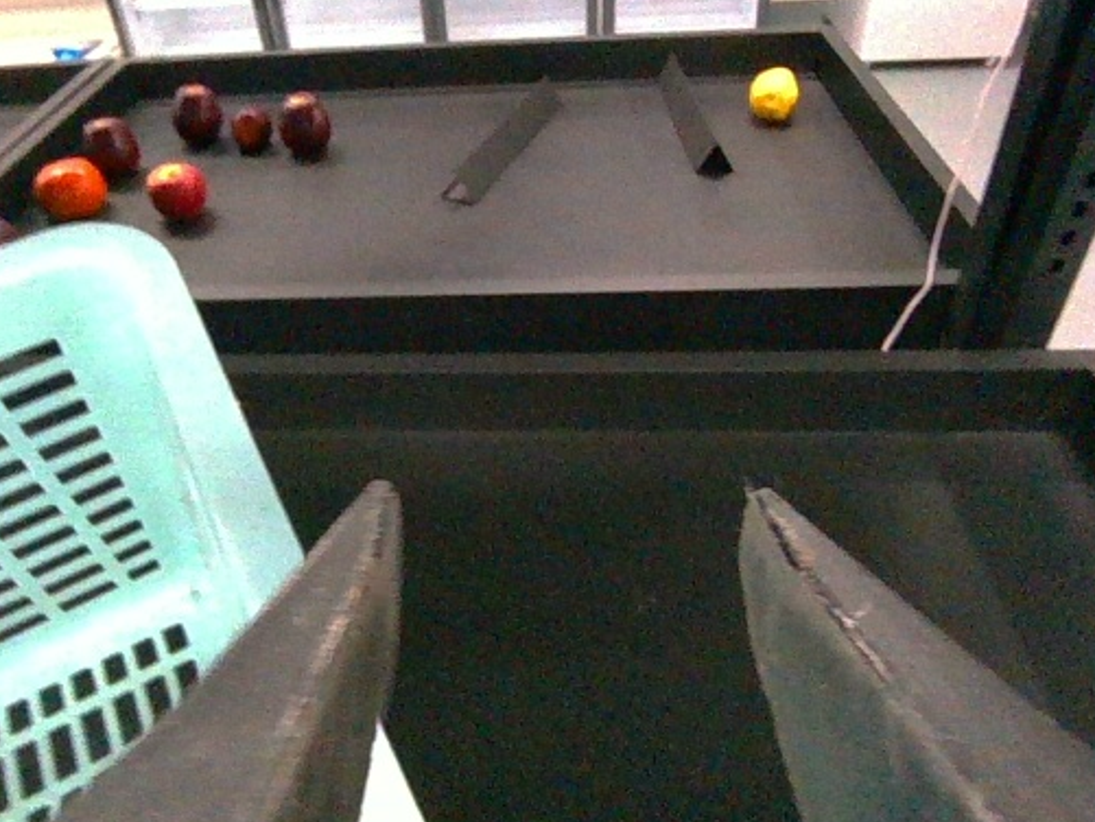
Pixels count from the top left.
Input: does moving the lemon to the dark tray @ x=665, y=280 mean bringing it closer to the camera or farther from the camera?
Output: Closer.
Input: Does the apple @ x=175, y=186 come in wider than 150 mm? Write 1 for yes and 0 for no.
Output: 0
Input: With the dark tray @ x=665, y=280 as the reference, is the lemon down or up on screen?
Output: Up.
